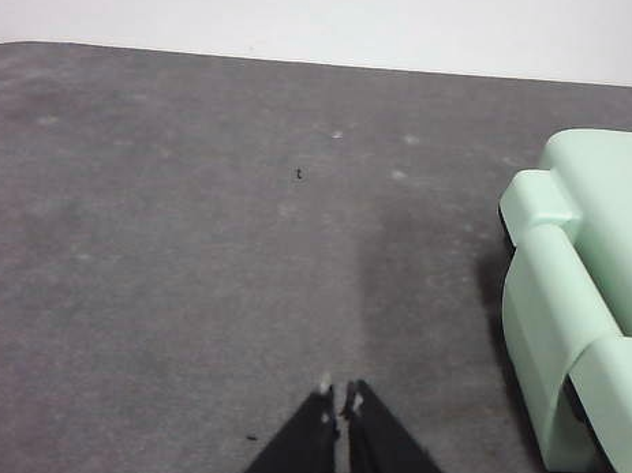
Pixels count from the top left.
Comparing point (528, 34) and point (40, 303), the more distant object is point (528, 34).
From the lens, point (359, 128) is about 21.4 inches away.
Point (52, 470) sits 9.3 inches from the camera.
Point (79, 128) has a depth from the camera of 20.0 inches.
